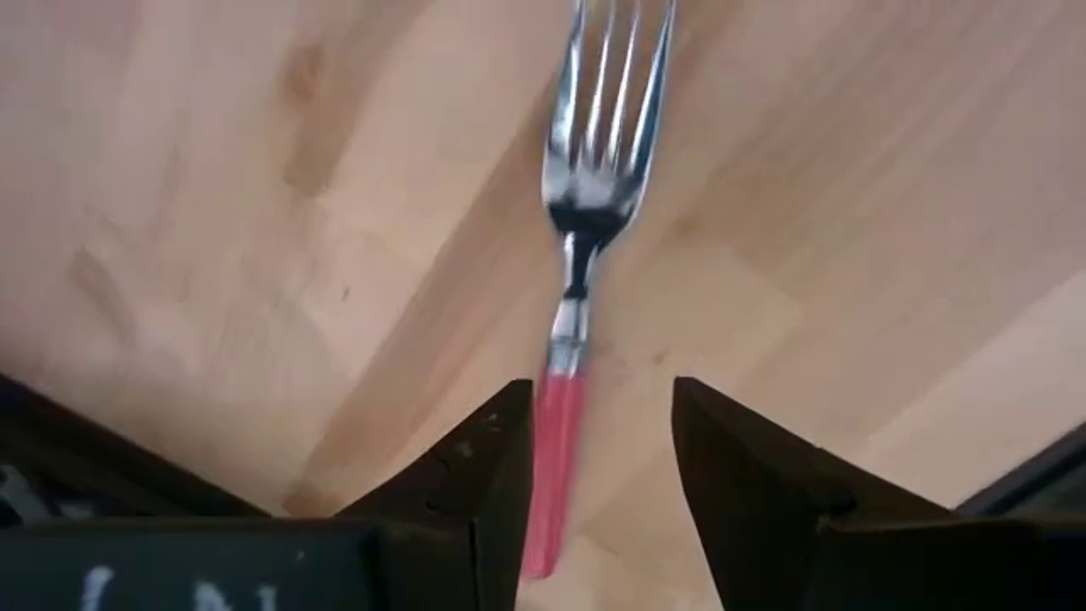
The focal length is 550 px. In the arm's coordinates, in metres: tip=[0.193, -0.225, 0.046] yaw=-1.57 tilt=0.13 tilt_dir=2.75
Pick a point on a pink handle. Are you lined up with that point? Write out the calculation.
Pink handle: at (560, 401)
Where the gripper would land: (592, 291)
Error right in the image ≈ -0.009 m
Error up in the image ≈ -0.037 m
Image right, in the arm's axes = (cos(yaw), sin(yaw)) = (cos(-1.57), sin(-1.57)) = (0.001, -1.000)
Image up, in the arm's axes = (-sin(yaw), cos(yaw)) = (1.000, 0.001)
Move = error right * image right + error up * image up = -0.009 * (0.001, -1.000) + (-0.037) * (1.000, 0.001) = (-0.037, 0.009) m
Target = tip + move = (0.193, -0.225) + (-0.037, 0.009) = (0.156, -0.216) m
Distance to move = sqrt((-0.037)^2 + 0.009^2) = 0.038 m
Lined up (within 0.02 m)? 0.038 >= 0.02, so no
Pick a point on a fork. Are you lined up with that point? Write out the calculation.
Fork: at (594, 179)
Where the gripper would land: (592, 291)
Error right in the image ≈ -0.001 m
Error up in the image ≈ 0.032 m
Image right, in the arm's axes = (cos(yaw), sin(yaw)) = (cos(-1.57), sin(-1.57)) = (0.001, -1.000)
Image up, in the arm's axes = (-sin(yaw), cos(yaw)) = (1.000, 0.001)
Move = error right * image right + error up * image up = -0.001 * (0.001, -1.000) + 0.032 * (1.000, 0.001) = (0.032, 0.001) m
Target = tip + move = (0.193, -0.225) + (0.032, 0.001) = (0.225, -0.224) m
Distance to move = sqrt(0.032^2 + 0.001^2) = 0.032 m
Lined up (within 0.02 m)? 0.032 >= 0.02, so no
